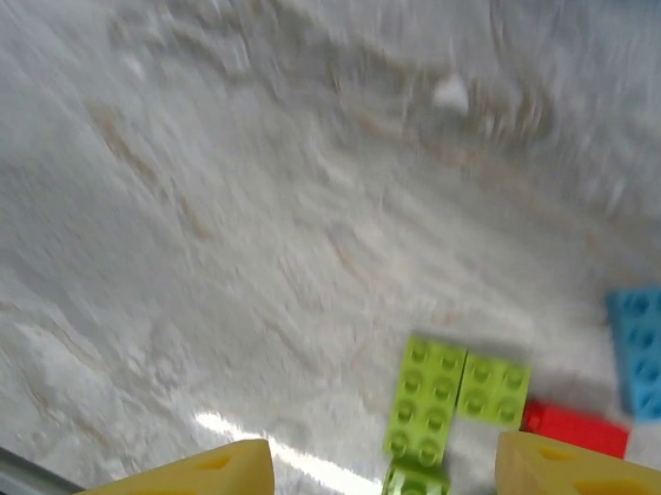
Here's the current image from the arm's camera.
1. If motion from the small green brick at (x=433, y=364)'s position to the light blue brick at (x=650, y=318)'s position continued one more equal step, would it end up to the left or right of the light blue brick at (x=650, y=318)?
right
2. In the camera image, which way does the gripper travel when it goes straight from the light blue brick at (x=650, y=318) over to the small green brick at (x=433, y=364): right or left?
left
